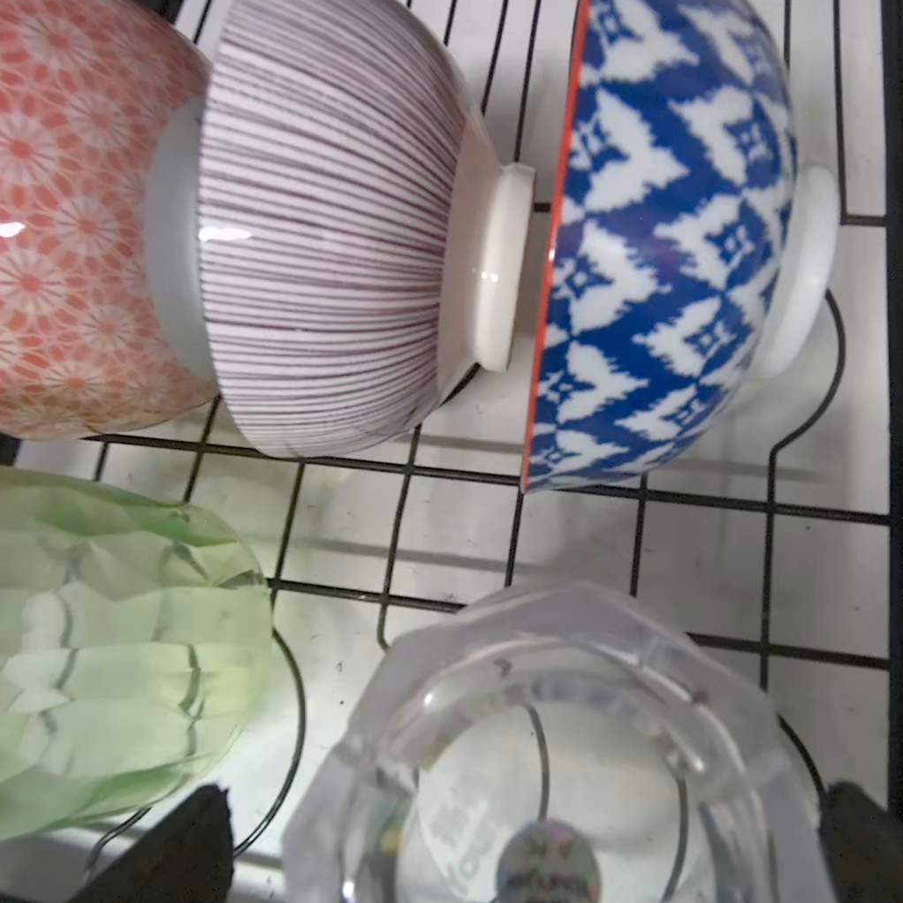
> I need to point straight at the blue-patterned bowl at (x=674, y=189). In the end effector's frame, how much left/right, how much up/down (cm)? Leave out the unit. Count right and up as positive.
(+2.5, +8.3)
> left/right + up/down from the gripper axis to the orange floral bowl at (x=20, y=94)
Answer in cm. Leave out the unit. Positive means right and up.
(-9.9, +9.8)
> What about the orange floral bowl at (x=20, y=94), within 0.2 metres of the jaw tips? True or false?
True.
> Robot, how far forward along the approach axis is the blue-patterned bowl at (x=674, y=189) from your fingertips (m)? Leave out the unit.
0.041
